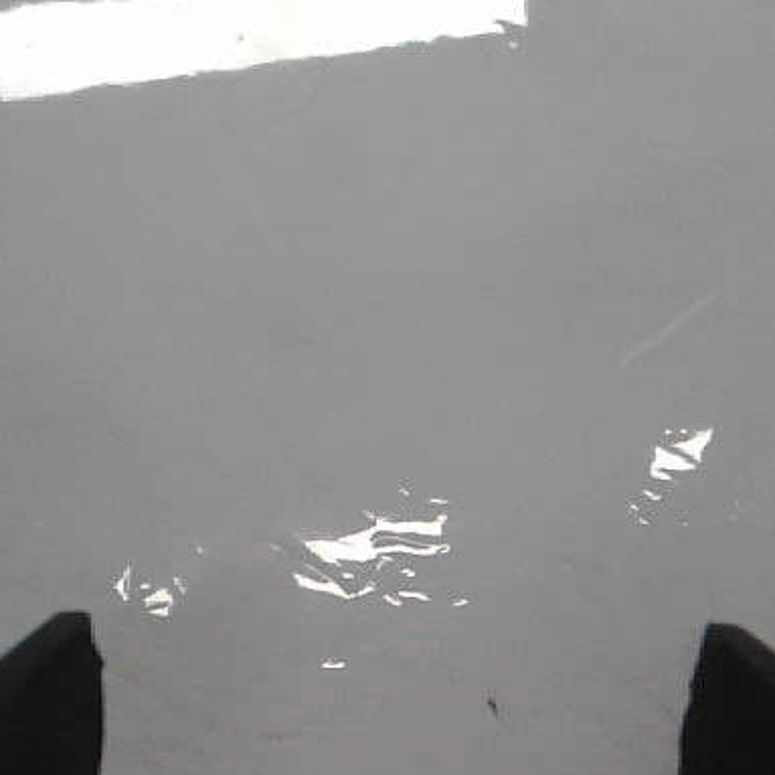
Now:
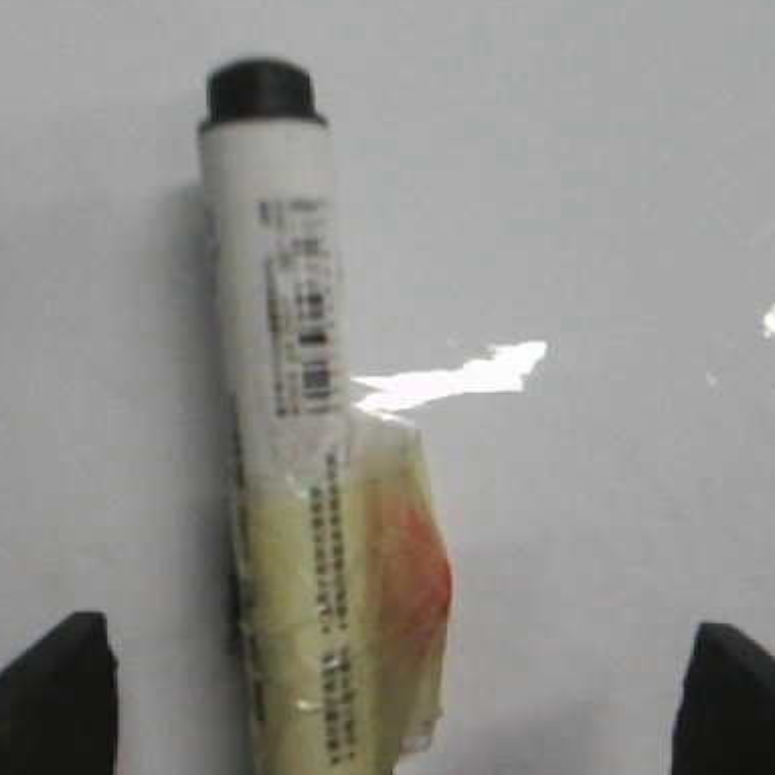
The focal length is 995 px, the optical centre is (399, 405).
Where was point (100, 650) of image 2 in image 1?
on the gripper
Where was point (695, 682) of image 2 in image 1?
on the gripper
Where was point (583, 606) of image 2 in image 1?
[571, 684]
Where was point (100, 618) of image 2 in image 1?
on the gripper
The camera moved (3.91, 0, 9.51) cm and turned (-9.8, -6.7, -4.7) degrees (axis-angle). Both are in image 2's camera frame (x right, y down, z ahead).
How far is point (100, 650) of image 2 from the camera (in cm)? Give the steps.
In image 1: it moves with the camera, so can't triangulate
Depth by eye ~ 10.5 cm
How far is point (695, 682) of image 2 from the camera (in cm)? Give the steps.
In image 1: it moves with the camera, so can't triangulate
Depth by eye ~ 10.7 cm
